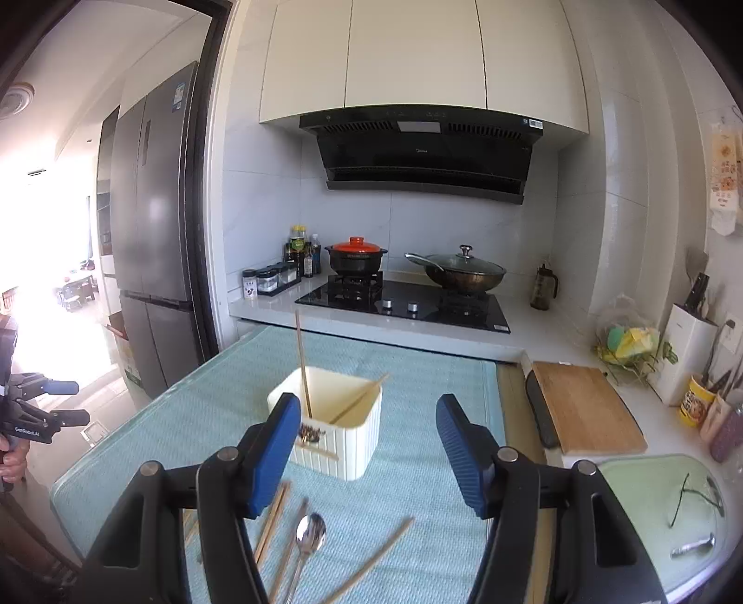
In the real world, how wide is the red-lidded pot at (354, 256)? Roughly is fine. Answer: ~20 cm
What distance is the larger spoon at (310, 529) from the camera at? Roughly is fine. Answer: ~31 cm
What's the camera's distance to the red-lidded pot at (354, 256)? Roughly is fine. Answer: ~104 cm
